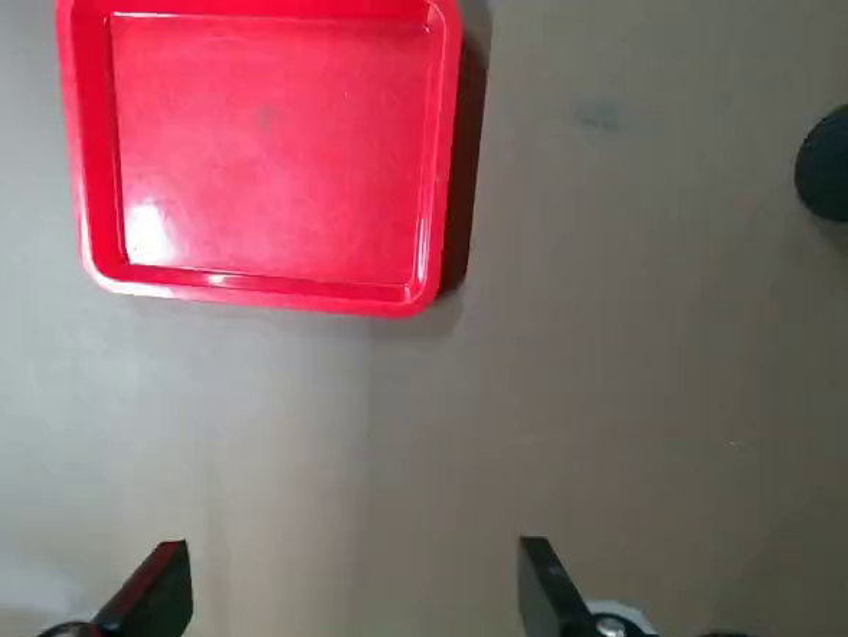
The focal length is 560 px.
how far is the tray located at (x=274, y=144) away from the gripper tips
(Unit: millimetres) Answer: 416 millimetres.
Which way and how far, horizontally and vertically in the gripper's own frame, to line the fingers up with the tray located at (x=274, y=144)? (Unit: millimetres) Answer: 94 millimetres left and 193 millimetres up.
